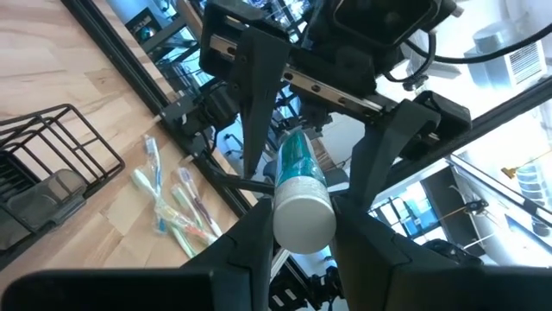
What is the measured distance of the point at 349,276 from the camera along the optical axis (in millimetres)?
81

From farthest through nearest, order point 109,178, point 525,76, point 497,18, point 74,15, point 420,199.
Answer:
1. point 420,199
2. point 497,18
3. point 525,76
4. point 74,15
5. point 109,178

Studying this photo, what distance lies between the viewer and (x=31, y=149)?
30.5 centimetres

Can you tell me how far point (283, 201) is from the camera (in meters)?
0.095

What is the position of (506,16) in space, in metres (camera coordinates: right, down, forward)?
(2.132, -1.315, 2.576)

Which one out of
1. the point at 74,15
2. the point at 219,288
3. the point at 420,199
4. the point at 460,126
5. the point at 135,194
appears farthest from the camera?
the point at 420,199

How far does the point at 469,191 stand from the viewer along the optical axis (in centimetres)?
434.5

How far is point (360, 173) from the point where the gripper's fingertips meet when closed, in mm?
75

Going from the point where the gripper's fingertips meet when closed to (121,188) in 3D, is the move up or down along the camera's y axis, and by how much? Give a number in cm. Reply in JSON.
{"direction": "down", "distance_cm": 2.4}

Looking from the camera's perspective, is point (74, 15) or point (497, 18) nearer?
point (74, 15)

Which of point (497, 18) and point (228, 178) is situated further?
point (497, 18)

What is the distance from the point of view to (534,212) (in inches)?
103.71

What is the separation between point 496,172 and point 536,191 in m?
0.377

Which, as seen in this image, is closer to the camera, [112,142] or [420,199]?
[112,142]

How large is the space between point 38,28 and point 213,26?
41.9 cm

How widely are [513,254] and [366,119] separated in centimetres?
485.1

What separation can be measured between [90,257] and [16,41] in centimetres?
30.5

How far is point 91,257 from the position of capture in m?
0.301

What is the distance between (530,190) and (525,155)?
356 millimetres

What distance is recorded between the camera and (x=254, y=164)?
0.474ft

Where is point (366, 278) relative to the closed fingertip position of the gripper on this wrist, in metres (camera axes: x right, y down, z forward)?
(0.012, 0.011, -0.039)

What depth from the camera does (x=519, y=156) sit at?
2.702m

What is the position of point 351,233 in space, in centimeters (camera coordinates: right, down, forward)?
(2.1, 2.1, 7.9)

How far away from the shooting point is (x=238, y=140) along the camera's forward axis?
3.679 m

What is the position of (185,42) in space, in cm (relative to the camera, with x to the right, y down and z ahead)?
(-86.6, -107.8, 259.7)

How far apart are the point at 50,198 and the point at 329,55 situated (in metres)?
0.222

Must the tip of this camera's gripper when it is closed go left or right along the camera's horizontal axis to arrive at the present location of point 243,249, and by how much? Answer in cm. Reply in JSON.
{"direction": "left", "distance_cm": 1.8}
